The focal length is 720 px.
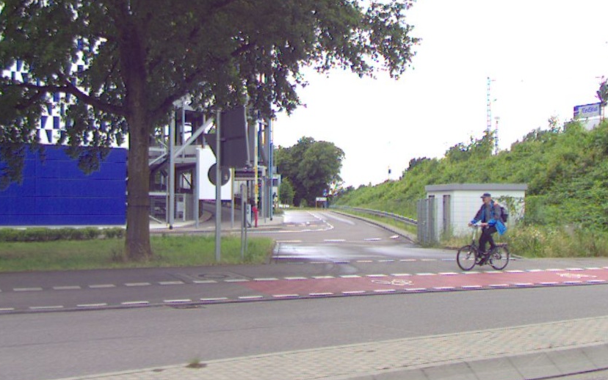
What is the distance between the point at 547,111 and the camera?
5473 cm

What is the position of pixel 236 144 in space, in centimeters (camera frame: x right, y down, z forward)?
(-164, -103, 1720)

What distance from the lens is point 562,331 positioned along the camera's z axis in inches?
298

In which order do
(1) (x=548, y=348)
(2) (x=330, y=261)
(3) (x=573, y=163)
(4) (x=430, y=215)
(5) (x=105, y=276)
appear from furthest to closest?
1. (3) (x=573, y=163)
2. (4) (x=430, y=215)
3. (2) (x=330, y=261)
4. (5) (x=105, y=276)
5. (1) (x=548, y=348)

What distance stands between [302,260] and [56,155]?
27588mm

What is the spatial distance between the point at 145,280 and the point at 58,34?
6.34 metres

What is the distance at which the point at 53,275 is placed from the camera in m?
13.9

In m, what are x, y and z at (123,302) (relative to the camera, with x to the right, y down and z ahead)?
(-2.92, 1.74, 11.38)

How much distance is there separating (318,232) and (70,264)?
20.7 metres

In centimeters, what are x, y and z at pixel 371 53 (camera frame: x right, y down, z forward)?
(202, -407, 2294)

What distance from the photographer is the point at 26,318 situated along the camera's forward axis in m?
9.34

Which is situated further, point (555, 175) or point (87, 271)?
point (555, 175)

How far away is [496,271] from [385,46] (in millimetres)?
7441

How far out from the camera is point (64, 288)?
12.3m

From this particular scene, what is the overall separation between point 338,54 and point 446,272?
9.98 metres

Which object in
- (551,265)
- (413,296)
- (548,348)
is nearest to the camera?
(548,348)

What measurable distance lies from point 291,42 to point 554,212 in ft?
51.0

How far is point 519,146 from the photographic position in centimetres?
5592

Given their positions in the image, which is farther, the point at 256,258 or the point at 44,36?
the point at 256,258

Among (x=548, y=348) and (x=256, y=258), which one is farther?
(x=256, y=258)

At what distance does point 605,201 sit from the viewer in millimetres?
29628

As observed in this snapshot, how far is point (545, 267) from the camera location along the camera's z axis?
60.8 ft

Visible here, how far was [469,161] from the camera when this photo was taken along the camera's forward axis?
71.8 metres
